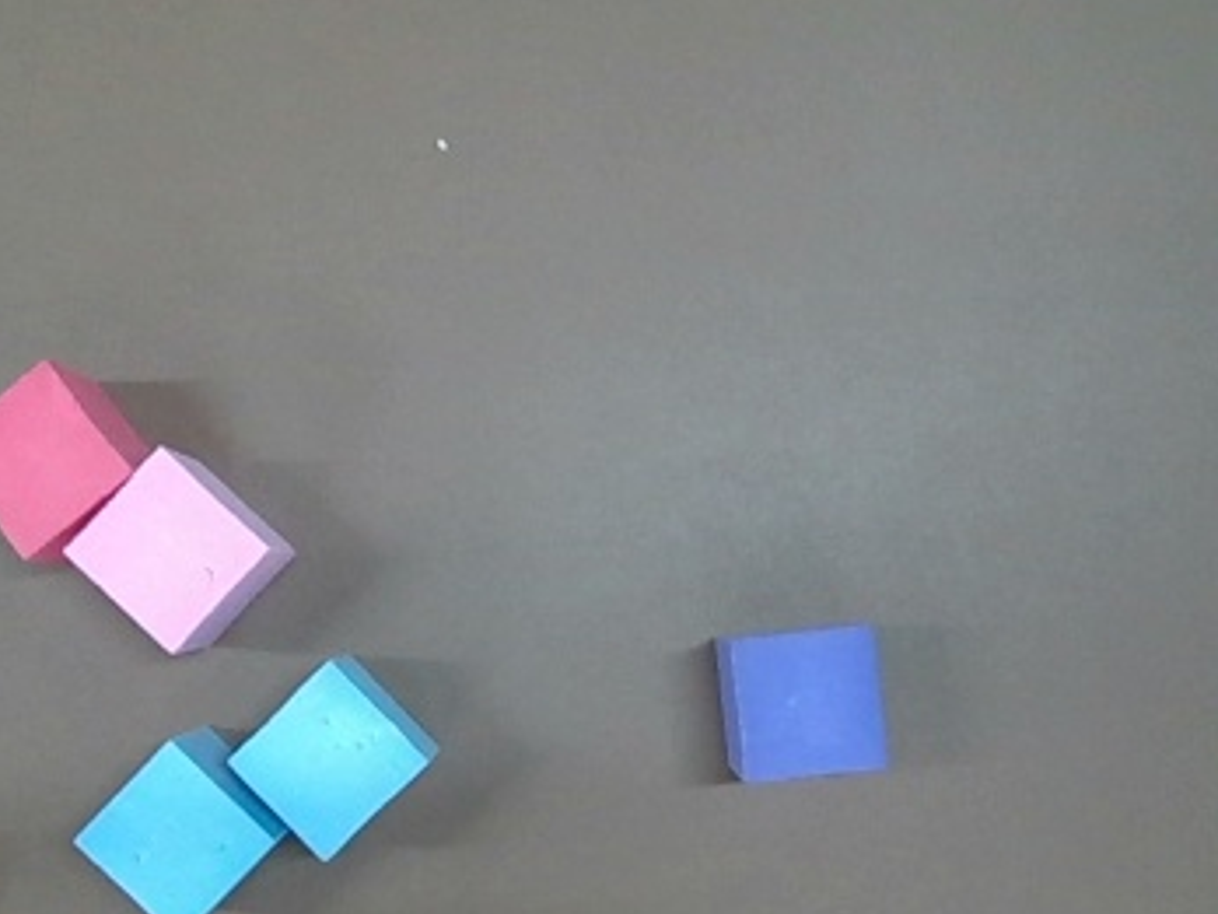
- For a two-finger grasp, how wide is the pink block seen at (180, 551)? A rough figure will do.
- around 68 millimetres
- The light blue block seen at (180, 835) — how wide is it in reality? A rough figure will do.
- around 65 millimetres
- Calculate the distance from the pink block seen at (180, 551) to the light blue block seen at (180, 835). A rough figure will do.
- around 117 millimetres
